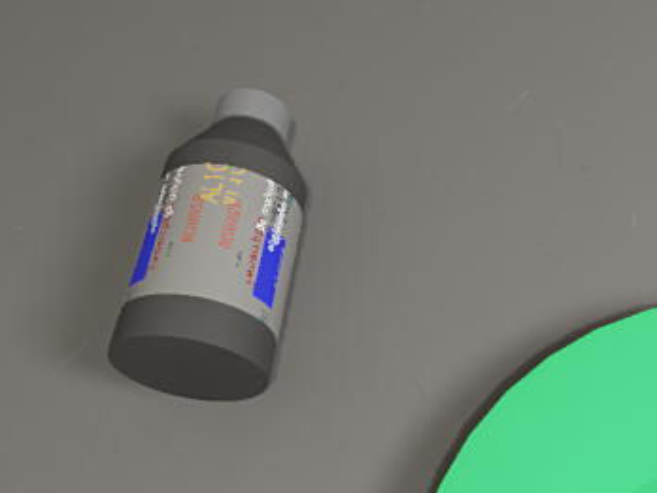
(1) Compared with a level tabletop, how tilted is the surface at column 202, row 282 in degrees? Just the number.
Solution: 21
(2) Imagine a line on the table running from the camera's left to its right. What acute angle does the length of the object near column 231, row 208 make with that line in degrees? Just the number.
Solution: 81
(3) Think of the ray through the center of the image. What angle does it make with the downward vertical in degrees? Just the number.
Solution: 35
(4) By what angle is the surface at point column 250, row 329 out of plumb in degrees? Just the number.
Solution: 28
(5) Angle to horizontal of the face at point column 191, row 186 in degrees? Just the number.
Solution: 7
